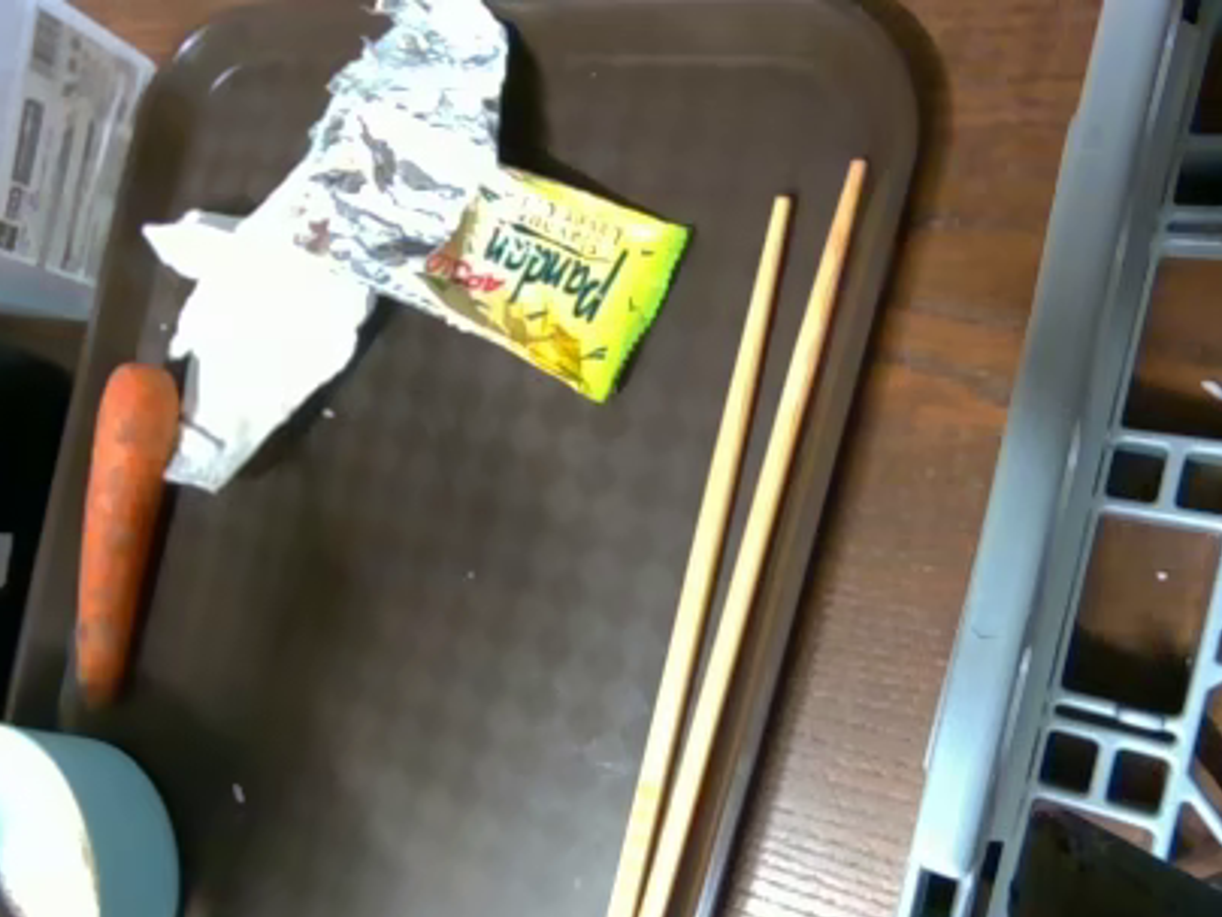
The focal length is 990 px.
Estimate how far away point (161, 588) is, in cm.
38.4
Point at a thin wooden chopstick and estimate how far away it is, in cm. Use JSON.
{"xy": [760, 519], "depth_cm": 26.6}
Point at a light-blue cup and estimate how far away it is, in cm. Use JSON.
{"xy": [49, 788], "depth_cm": 33.8}
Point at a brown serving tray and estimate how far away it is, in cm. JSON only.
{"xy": [379, 715], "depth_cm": 33.0}
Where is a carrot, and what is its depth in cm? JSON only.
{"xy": [137, 428], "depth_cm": 36.7}
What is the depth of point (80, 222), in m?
0.38
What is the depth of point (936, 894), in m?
0.17
